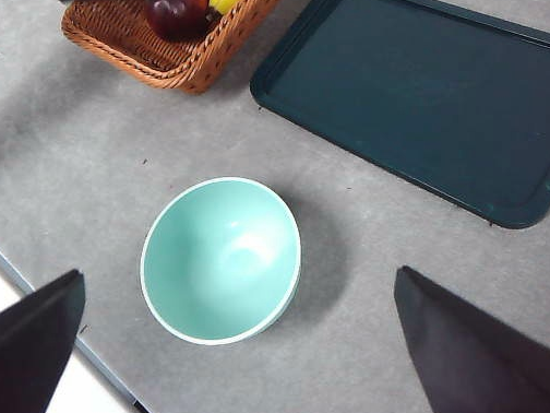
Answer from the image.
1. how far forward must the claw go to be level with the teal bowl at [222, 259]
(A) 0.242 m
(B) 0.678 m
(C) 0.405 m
A
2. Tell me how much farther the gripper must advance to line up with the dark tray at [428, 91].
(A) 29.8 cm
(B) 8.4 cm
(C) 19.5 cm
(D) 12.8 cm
A
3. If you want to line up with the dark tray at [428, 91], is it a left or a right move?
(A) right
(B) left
A
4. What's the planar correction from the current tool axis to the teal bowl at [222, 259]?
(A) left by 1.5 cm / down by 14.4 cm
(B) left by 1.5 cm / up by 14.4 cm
A
